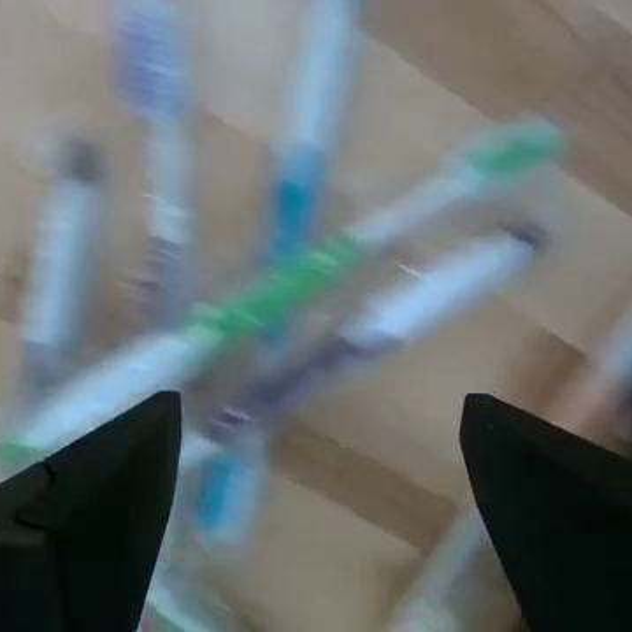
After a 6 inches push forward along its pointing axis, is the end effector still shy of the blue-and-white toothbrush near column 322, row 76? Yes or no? no
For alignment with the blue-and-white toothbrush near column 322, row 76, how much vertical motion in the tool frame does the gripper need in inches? up: 2.5 inches
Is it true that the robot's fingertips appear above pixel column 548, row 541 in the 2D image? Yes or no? yes
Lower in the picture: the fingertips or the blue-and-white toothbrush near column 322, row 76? the fingertips
